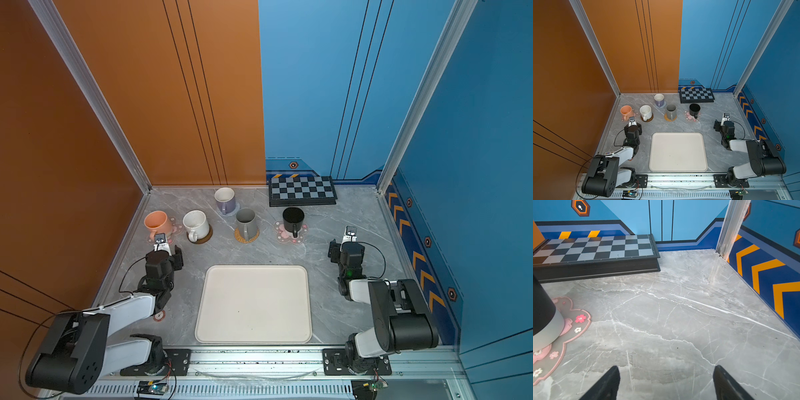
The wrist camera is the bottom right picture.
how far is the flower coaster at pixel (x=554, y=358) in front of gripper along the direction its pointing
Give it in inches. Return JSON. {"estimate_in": 2.3}
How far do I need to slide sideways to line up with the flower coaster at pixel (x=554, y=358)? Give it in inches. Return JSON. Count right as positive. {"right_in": -6.1}
